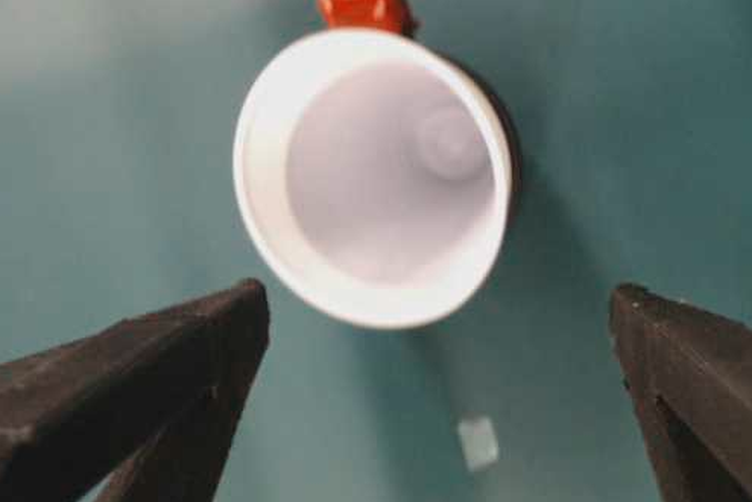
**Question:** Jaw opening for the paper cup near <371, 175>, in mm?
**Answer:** 77 millimeters

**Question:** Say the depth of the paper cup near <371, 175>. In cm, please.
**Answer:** 30.2 centimeters

